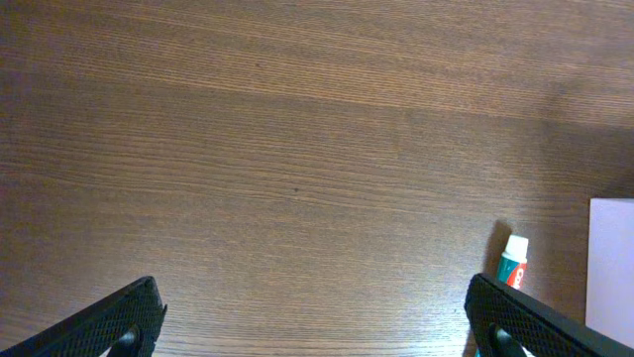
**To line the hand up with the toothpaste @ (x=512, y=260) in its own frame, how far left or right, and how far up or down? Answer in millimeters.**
Right 191 millimeters, then down 137 millimeters.

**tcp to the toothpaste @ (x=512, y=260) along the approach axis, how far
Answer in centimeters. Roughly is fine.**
Roughly 18 centimeters.

